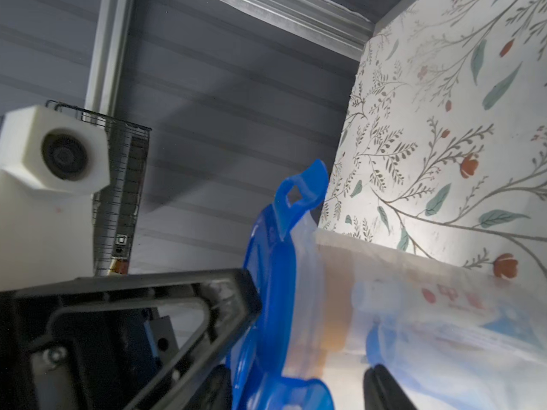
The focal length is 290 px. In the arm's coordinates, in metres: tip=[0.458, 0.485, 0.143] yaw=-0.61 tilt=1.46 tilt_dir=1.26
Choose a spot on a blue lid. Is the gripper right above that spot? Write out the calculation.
Blue lid: pixel (282, 408)
Going straight down, the gripper lands at: (303, 380)
Offset right in the image ≈ 0.009 m (as if seen from straight overhead; perspective puts the point's pixel left of the landing spot)
Offset up in the image ≈ -0.012 m
Image right, in the arm's axes = (cos(yaw), sin(yaw)) = (cos(-0.61), sin(-0.61)) = (0.820, -0.573)
Image up, in the arm's axes = (-sin(yaw), cos(yaw)) = (0.573, 0.820)
Move = offset right × image right + offset up × image up = 0.009 × (0.820, -0.573) + (-0.012) × (0.573, 0.820) = (0.001, -0.015) m
Goal = tip + move = (0.458, 0.485) + (0.001, -0.015) = (0.459, 0.470) m
Distance to move = √(0.001² + (-0.015)²) = 0.015 m
Lined up (within 0.02 m)? 0.015 < 0.02, so yes
